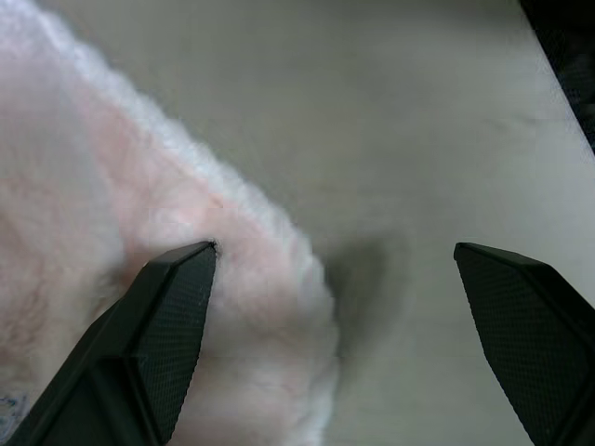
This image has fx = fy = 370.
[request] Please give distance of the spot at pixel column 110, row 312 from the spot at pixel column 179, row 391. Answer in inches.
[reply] Close to 0.9 in.
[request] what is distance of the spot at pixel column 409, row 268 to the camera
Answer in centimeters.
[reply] Close to 11.5 cm.
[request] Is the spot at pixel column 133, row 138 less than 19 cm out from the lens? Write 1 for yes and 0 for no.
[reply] 1
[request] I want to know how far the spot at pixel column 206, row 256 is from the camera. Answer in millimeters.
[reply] I'd say 87 mm.
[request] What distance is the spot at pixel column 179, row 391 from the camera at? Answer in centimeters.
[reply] Close to 7.5 cm.
